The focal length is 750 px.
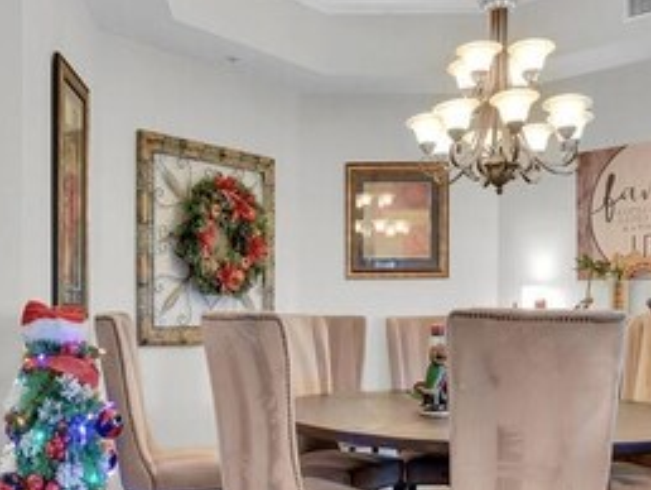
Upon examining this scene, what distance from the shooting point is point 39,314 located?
221 cm

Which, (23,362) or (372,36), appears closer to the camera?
(23,362)

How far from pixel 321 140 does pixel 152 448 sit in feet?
7.99

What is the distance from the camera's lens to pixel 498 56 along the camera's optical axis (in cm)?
326

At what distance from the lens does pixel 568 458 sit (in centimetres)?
198

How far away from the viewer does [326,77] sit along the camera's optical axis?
15.1 ft

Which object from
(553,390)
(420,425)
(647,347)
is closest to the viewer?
(553,390)

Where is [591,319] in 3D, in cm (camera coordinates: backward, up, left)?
(-196, -20, -66)

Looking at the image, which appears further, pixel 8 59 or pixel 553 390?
pixel 8 59

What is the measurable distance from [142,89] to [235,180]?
737 millimetres

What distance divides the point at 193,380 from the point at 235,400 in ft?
6.09

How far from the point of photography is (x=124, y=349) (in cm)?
288

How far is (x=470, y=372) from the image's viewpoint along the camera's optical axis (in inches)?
79.8

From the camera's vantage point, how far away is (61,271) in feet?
9.38

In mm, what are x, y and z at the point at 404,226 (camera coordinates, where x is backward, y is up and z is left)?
(-4886, 101, -483)

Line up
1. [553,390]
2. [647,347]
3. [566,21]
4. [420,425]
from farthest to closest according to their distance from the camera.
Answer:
1. [566,21]
2. [647,347]
3. [420,425]
4. [553,390]

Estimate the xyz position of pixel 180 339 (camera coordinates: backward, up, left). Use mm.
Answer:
(-4091, -534, 817)

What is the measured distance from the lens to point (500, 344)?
1.99m

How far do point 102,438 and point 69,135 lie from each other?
52.0 inches

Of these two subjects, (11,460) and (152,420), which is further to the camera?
(152,420)

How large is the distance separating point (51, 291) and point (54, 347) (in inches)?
23.7

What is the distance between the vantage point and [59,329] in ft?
7.21

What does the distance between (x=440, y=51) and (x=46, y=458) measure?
3405 mm
